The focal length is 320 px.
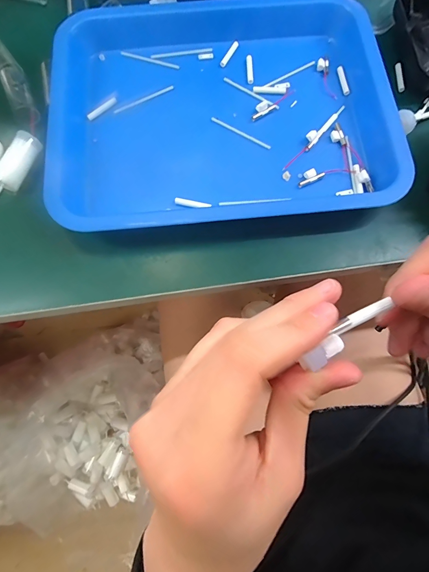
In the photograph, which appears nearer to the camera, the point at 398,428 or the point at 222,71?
the point at 222,71

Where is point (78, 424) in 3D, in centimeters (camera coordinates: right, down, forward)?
(-27.2, 27.6, 65.9)

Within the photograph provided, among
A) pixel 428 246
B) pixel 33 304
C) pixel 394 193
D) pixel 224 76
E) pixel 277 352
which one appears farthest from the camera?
pixel 224 76

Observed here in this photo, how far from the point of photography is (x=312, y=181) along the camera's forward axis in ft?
0.884

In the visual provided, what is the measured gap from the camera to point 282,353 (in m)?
0.105

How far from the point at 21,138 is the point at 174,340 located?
0.280 metres

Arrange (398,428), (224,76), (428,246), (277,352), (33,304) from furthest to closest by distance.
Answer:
(398,428) → (224,76) → (33,304) → (428,246) → (277,352)

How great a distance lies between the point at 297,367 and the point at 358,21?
327mm

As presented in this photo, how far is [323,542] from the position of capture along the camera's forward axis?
0.915 feet

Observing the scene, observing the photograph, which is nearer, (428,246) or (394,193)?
(428,246)

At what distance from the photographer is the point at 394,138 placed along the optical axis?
25.6cm

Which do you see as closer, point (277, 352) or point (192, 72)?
point (277, 352)

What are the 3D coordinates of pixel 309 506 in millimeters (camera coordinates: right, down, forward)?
(90, 209, 310)

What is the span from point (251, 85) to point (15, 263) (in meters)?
0.266

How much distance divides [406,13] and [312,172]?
193mm

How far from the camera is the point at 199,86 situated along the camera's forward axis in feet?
0.985

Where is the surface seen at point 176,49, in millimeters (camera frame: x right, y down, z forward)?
(-37, -232, 312)

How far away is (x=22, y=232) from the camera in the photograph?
27.6cm

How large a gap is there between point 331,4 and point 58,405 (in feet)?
2.549

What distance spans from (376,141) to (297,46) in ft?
0.450

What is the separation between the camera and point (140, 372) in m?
0.694

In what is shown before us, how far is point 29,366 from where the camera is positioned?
89.9 cm

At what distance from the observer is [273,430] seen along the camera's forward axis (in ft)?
0.405
